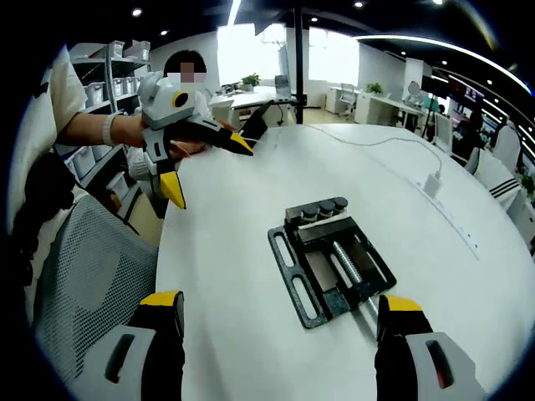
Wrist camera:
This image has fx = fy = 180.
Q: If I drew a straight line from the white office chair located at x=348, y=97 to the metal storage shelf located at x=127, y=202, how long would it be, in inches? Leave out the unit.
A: 175.9
